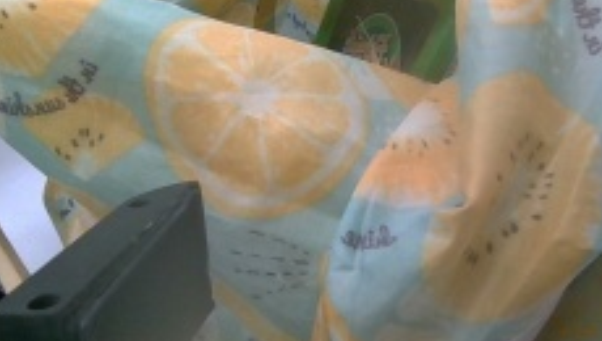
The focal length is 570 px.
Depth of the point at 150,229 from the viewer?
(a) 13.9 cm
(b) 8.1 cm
b
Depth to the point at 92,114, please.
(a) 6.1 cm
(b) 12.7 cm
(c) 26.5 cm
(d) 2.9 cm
b
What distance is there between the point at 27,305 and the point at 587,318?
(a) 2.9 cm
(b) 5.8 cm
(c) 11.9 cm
c
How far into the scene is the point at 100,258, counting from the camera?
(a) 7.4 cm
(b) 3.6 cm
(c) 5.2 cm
a
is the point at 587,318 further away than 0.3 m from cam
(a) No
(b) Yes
a
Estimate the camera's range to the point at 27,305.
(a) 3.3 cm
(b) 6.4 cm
b
